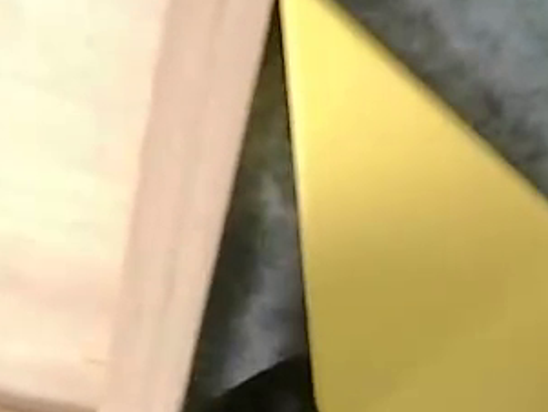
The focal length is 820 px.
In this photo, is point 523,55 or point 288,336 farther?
point 288,336

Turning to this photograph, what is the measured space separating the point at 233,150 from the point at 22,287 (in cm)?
3.7

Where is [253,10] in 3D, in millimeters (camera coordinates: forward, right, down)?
(92, -2, -21)

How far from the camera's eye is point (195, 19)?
93 millimetres

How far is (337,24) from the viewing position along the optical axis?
0.09 meters

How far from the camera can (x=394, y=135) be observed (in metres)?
0.09

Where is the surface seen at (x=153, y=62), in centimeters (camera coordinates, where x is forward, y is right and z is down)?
(9.7, -1.3, -1.6)

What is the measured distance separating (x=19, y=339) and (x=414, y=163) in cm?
6.1

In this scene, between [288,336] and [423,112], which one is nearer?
[423,112]

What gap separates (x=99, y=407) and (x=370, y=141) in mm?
56

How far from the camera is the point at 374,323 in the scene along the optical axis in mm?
101

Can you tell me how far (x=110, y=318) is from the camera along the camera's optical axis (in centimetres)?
11.3

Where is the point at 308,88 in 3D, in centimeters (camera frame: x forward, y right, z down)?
(9.0, 0.4, -1.3)

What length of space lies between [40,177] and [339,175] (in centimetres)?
3.8

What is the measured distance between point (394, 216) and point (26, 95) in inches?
1.78

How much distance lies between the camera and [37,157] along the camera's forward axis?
10.5 cm

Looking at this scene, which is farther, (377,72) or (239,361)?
(239,361)

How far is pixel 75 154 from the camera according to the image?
0.341 ft

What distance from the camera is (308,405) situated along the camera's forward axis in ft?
0.35

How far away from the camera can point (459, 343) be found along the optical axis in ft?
0.33
